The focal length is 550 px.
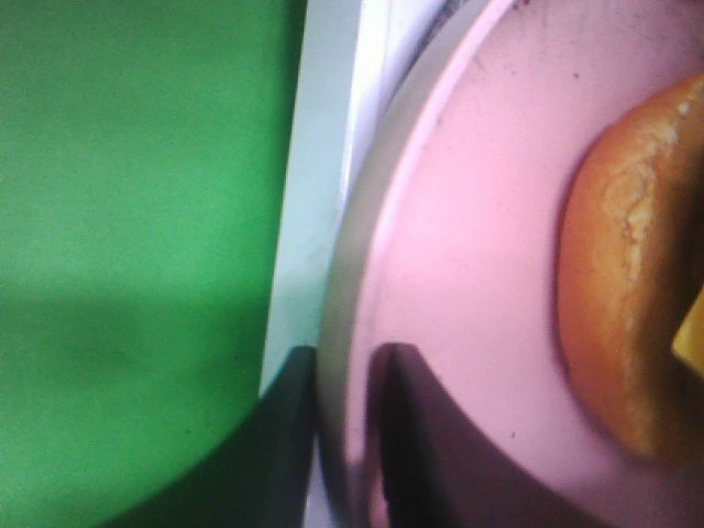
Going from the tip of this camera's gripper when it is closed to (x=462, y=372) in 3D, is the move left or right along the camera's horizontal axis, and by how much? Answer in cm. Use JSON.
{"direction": "right", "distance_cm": 2.6}

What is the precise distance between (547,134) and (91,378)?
122mm

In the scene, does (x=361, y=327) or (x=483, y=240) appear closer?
(x=361, y=327)

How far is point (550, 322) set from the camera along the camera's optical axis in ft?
0.48

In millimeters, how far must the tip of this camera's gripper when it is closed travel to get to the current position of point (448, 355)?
24

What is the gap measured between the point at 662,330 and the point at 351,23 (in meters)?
0.10

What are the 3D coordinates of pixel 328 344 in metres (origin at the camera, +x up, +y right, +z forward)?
(-0.019, -0.005, 0.105)

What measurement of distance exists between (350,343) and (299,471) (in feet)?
0.10

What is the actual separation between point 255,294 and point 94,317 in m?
0.04

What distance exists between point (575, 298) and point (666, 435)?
4.1 centimetres

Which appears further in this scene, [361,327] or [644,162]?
[644,162]

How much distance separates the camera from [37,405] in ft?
0.39

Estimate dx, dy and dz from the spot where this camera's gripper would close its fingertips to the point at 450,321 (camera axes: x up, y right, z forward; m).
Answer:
(0.013, 0.023, 0.007)

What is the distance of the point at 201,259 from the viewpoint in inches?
5.39

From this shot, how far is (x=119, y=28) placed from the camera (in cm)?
12.3

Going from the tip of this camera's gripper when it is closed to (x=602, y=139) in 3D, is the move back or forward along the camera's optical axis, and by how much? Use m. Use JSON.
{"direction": "forward", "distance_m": 0.025}

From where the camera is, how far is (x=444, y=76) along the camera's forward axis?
100 mm

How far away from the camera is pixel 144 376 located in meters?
0.13

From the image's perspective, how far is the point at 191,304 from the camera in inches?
5.37

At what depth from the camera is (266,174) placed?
0.15 metres

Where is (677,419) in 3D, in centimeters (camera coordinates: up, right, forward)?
(-4.5, 8.2, 14.1)

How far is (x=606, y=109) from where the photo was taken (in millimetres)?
147

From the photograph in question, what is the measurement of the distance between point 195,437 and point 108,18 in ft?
0.33

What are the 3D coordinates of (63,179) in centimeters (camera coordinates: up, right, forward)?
(1.4, -6.1, 11.8)

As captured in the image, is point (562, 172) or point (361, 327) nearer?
point (361, 327)
